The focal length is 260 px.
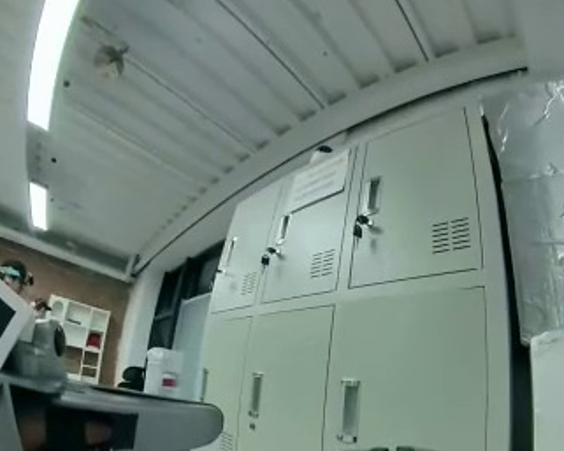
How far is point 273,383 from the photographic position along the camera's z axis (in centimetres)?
53.8

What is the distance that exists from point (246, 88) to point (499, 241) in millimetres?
1936

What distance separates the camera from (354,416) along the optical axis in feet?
1.144

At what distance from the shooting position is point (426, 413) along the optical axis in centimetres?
26.5

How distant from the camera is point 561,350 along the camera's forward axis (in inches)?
6.03

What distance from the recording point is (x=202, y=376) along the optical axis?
0.801 metres

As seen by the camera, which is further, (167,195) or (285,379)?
(167,195)

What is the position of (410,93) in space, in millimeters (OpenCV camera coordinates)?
(646, -788, 1405)

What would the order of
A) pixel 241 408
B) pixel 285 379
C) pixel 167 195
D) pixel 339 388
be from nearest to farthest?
pixel 339 388
pixel 285 379
pixel 241 408
pixel 167 195

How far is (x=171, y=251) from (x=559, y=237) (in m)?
4.090

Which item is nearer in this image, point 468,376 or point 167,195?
point 468,376

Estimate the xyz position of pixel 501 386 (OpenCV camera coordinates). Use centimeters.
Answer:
(26.5, 19.3, 20.9)

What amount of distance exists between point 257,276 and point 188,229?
2660 millimetres

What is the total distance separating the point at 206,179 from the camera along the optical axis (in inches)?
111.51

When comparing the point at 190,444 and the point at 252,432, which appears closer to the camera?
the point at 190,444

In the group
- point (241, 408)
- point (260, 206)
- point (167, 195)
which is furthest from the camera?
point (167, 195)

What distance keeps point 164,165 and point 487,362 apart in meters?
2.973

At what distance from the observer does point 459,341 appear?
0.935 feet

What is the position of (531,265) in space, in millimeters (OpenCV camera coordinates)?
(403, 39, 311)

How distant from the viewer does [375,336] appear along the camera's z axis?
0.397 m

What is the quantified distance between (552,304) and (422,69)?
157.0cm

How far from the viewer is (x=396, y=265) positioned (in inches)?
17.34

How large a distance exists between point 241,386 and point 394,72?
1.788m
